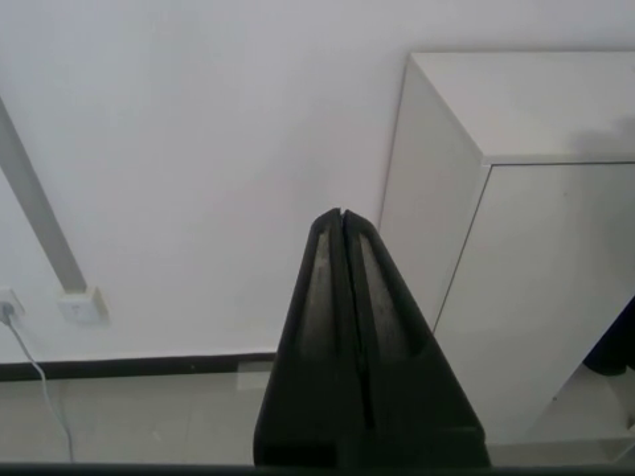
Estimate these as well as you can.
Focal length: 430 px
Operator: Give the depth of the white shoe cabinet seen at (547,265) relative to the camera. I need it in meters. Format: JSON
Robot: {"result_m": 0.421}
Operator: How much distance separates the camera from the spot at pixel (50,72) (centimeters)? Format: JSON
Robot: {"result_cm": 51.8}
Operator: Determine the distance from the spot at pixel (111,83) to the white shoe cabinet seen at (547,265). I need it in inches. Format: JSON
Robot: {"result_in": 21.3}
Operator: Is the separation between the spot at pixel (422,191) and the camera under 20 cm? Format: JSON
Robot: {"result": false}
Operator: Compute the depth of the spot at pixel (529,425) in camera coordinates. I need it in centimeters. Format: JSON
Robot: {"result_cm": 71.5}
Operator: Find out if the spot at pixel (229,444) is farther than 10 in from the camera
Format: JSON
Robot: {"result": true}
